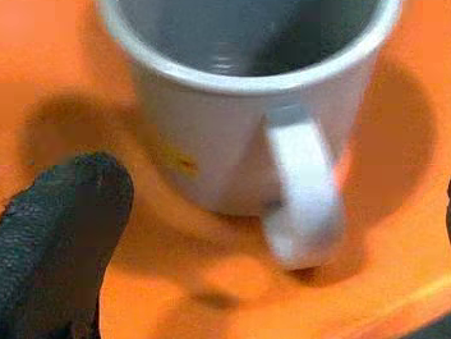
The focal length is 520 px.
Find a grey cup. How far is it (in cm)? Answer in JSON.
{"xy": [253, 56], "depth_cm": 20.2}
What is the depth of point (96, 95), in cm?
20.6
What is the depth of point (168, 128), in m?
0.158
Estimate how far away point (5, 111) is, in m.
0.185
